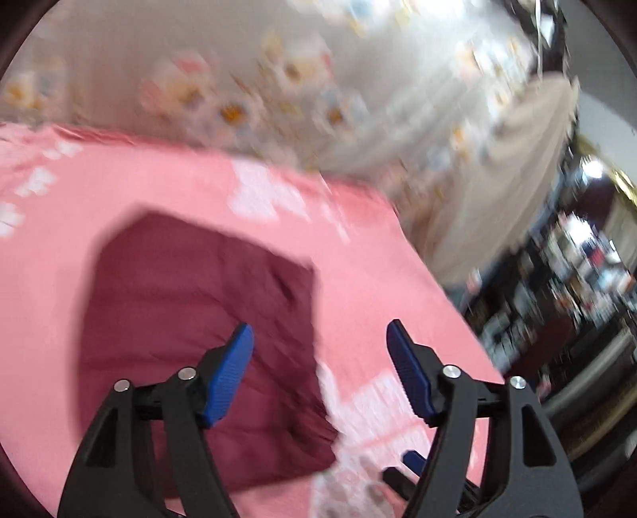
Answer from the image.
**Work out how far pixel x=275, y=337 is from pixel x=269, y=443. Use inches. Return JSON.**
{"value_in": 5.4}

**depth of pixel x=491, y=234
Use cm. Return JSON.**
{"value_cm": 88.7}

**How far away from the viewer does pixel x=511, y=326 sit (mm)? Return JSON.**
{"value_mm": 2071}

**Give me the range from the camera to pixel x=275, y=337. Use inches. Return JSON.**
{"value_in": 11.7}

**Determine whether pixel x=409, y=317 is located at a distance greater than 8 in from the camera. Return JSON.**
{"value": true}

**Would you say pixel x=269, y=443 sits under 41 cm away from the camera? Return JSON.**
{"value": true}

